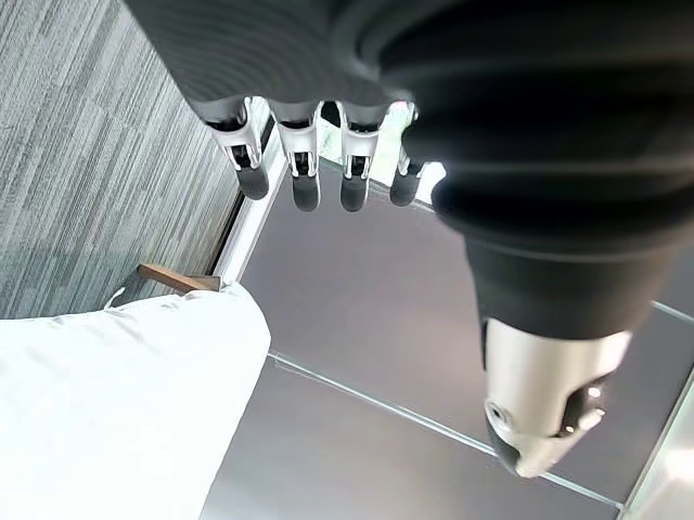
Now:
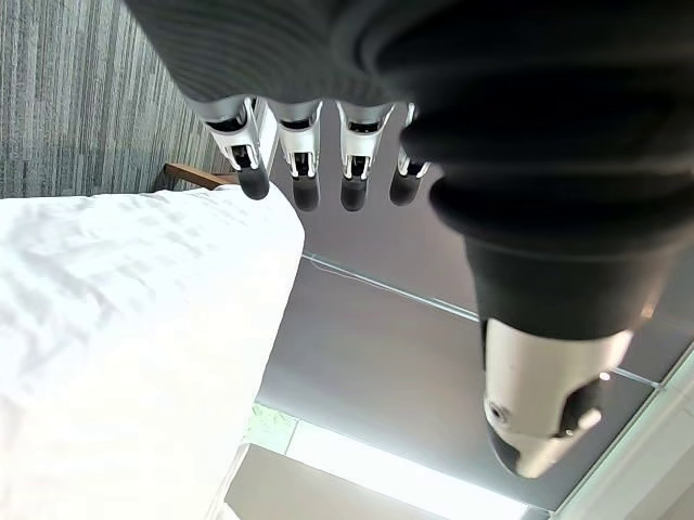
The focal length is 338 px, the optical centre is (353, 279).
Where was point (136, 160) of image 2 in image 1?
[109, 262]
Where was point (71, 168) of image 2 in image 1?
[40, 269]
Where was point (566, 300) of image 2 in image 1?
on the gripper
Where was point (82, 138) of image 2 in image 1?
[60, 242]
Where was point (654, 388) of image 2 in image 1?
[619, 509]
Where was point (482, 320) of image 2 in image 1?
on the gripper
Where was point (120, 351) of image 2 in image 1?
[46, 498]
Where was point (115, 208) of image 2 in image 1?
[76, 331]
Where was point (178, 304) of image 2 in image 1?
[118, 439]
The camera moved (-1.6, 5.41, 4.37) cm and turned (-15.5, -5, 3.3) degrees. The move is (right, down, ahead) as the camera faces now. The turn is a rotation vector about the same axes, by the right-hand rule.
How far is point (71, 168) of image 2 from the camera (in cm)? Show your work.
Same point in image 1: (40, 269)
Lens distortion: small
With the camera's turn undone = (40, 269) rotated by (15.5, 5, -3.3) degrees = (78, 196)
Disparity in y = 196 − 168 = 28 px
Pixels from centre = 196 − 279 = -83 px
Depth = (focal length × move down − pixels from centre × move ahead) / disparity = (338 × 5.41 − (-83) × 4.37) / 28 = (1828.58 − (-362.71)) / 28 = 2191.29 / 28 = 78.3 cm
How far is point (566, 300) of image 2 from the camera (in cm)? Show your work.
Same point in image 1: it moves with the camera, so can't triangulate
Estimated depth ≈ 7.7 cm
